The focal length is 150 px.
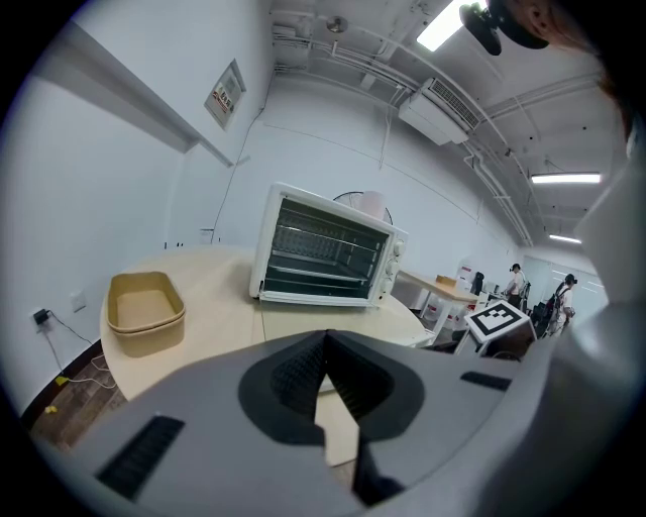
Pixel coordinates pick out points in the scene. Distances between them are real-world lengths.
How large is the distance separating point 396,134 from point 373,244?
234.0 centimetres

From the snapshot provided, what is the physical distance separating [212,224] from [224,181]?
0.515m

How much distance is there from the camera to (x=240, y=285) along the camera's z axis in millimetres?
389

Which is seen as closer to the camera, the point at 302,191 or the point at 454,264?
the point at 302,191

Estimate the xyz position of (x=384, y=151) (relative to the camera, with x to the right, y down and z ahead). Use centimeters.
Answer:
(83.9, -147.0, 174.2)

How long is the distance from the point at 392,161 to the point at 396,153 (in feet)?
0.482

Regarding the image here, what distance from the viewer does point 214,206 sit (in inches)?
55.51

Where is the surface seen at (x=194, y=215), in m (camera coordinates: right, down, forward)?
(-1.176, -0.404, 1.126)

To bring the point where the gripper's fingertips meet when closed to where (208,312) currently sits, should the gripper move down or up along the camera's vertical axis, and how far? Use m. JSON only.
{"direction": "down", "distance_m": 0.047}

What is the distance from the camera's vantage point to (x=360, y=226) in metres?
0.404

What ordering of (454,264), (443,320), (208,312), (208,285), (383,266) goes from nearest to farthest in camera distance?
(208,312), (208,285), (383,266), (443,320), (454,264)

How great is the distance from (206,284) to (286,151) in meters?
1.825

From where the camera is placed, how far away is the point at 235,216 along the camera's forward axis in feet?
5.276

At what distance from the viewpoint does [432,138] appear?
161.0 centimetres

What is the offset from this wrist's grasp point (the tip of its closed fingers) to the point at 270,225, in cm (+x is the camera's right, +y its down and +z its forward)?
(-11.4, -12.2, 18.5)

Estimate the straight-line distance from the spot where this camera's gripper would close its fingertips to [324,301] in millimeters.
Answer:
285

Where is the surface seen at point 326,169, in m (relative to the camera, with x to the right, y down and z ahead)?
(0.049, -1.099, 1.689)

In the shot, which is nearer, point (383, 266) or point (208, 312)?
point (208, 312)

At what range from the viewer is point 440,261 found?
7.585ft

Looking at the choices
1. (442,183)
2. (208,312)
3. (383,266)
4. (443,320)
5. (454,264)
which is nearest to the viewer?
(208,312)

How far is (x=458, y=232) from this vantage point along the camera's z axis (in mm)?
2264

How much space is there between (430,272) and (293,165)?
2.690 metres

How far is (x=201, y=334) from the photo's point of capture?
0.185 metres

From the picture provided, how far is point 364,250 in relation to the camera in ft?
1.672

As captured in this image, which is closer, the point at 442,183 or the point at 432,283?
the point at 432,283

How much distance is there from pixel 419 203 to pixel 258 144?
7.689ft

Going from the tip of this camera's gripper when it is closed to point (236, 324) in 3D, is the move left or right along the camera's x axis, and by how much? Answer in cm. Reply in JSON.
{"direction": "left", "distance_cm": 16.2}
